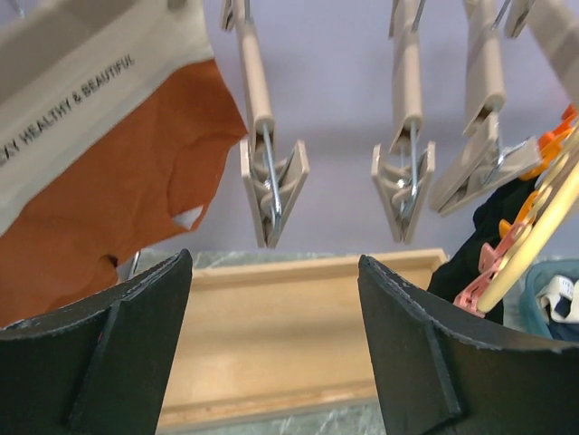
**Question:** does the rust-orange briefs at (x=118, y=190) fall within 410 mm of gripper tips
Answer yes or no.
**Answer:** Yes.

